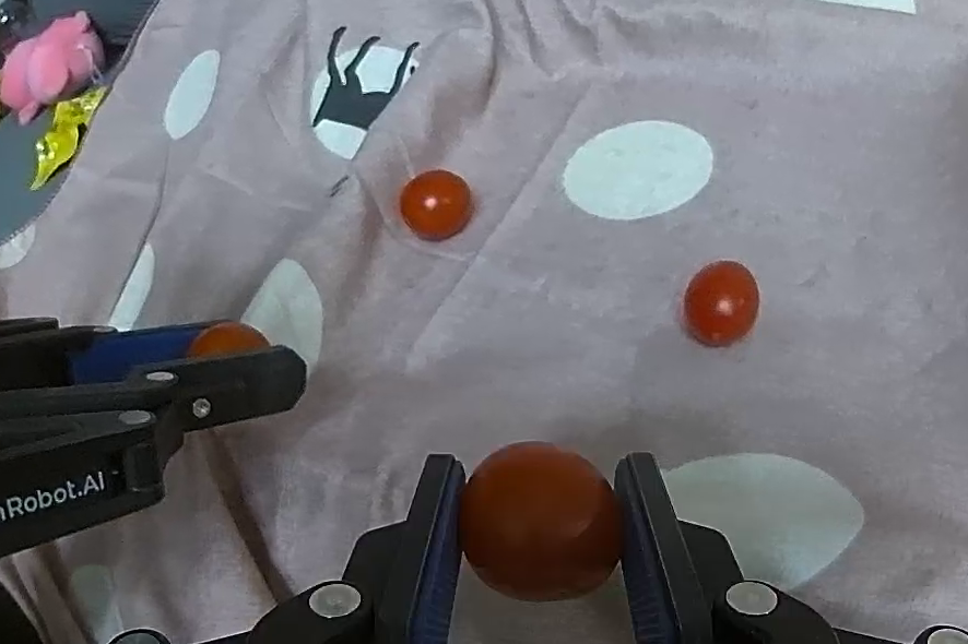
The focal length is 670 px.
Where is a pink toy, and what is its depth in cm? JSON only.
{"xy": [48, 66], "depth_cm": 56.2}
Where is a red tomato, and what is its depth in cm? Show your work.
Position in the image: (721, 302)
Edges: (721, 261), (721, 346)
Size in the image = 346 - 261 = 85 px
True size ≈ 2.9 cm
Distance from the camera = focal length × true size / size in the image = 670 × 2.9 / 85 = 22.9 cm
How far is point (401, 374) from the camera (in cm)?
24.4
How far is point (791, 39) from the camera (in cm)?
30.3
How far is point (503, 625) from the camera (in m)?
0.152
